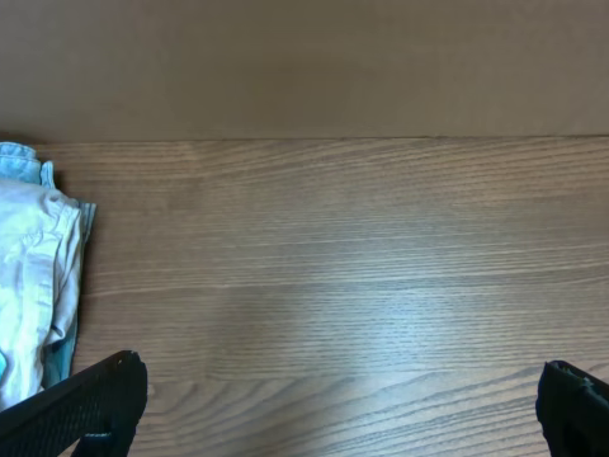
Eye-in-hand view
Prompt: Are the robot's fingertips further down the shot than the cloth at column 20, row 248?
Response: yes

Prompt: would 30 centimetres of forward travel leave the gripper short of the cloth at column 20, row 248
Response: no

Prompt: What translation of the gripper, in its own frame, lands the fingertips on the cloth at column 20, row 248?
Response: left 26.0 centimetres, down 8.5 centimetres, forward 21.5 centimetres

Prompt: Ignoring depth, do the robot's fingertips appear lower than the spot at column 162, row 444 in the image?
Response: no

